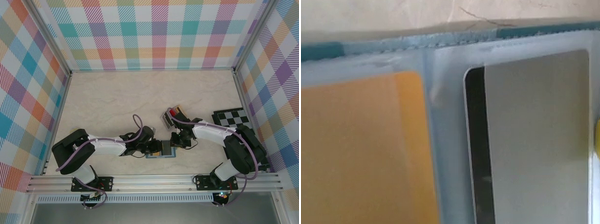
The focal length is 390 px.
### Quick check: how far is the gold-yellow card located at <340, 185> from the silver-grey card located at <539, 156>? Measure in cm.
approx. 6.8 cm

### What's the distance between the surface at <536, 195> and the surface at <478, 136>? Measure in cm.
approx. 3.5 cm

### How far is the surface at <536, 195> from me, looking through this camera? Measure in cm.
approx. 12.8 cm

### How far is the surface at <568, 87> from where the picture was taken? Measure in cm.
approx. 13.1 cm

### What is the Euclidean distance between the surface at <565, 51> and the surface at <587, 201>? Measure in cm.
approx. 6.3 cm

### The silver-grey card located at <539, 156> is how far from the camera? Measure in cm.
approx. 12.7 cm

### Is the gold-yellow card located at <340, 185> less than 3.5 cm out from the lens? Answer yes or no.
no

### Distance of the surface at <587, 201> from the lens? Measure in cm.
approx. 14.8 cm

